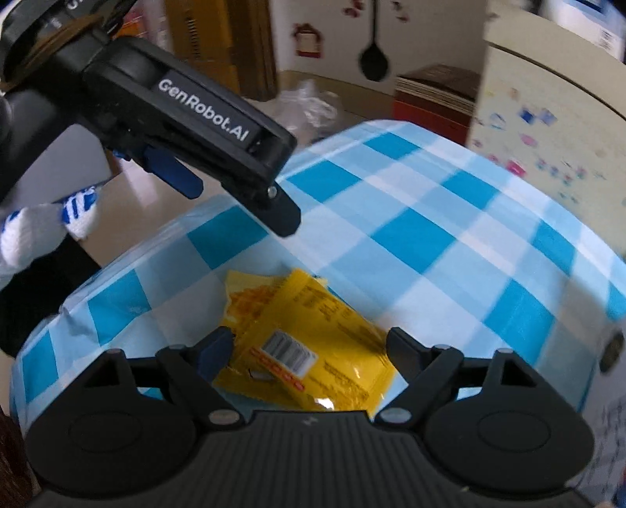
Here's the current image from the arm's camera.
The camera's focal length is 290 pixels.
> what is distance of point <370, 387> to the camera
Use cm. No need to be exact.
roughly 14 centimetres
> how far between point <414, 118> and point <110, 299>
Use cm. No need to be exact.
roughly 59 centimetres
> Does point <110, 299> or point <272, 209> sit farther from the camera?
point <110, 299>
> What's the z-distance of point <206, 272> from the camera, in cm? No need to be exact.
roughly 21 centimetres
> Determine the distance from point <511, 391> to point <272, 209>. Use cm. No need to be exact.
roughly 12 centimetres
> nearer the camera? point <511, 391> or point <414, 118>
point <511, 391>
> Point <142, 247> — depth, in cm? No need to be exact.
roughly 23 centimetres
